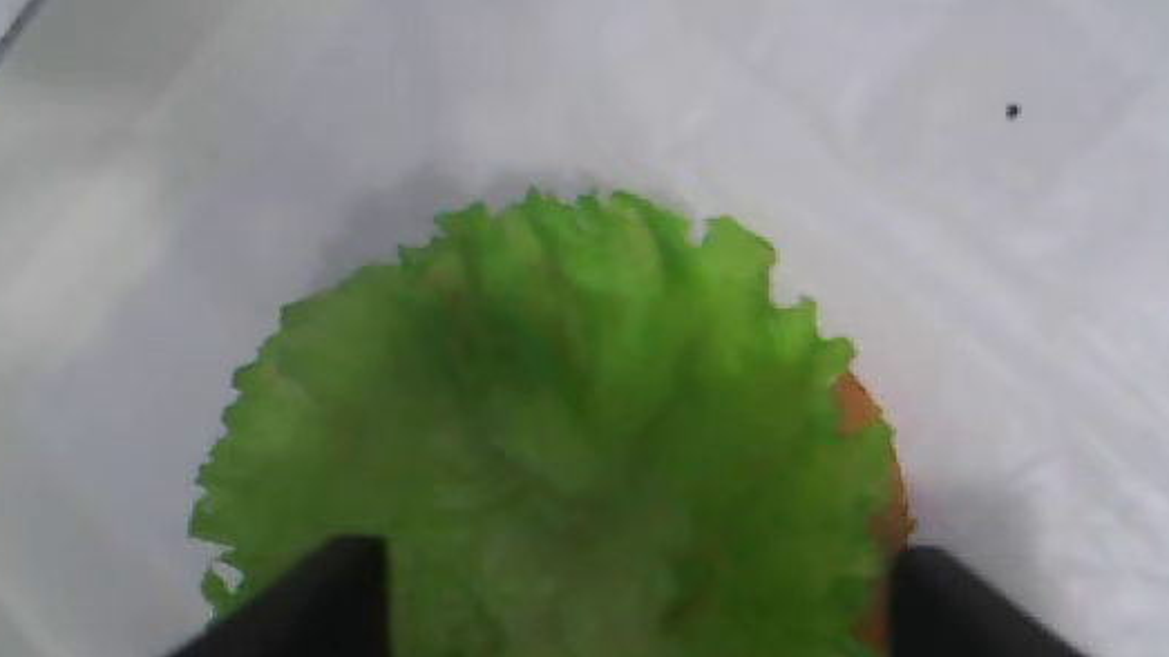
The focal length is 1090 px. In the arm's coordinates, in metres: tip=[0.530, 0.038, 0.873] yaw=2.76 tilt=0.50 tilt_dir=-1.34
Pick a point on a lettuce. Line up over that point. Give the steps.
Lettuce: pixel (571, 588)
Going straight down, the gripper lands at: (688, 577)
Error right in the image ~ -0.014 m
Error up in the image ~ -0.002 m
Image right, in the arm's axes = (cos(yaw), sin(yaw)) = (cos(2.76), sin(2.76)) = (-0.928, 0.372)
Image up, in the arm's axes = (-sin(yaw), cos(yaw)) = (-0.372, -0.928)
Move = error right * image right + error up * image up = -0.014 * (-0.928, 0.372) + (-0.002) * (-0.372, -0.928) = (0.014, -0.003) m
Target = tip + move = (0.530, 0.038) + (0.014, -0.003) = (0.544, 0.035) m
Length of the move = sqrt(0.014**2 + (-0.003)**2) = 0.014 m
Already lined up (within 0.02 m)? 0.014 < 0.02, so yes
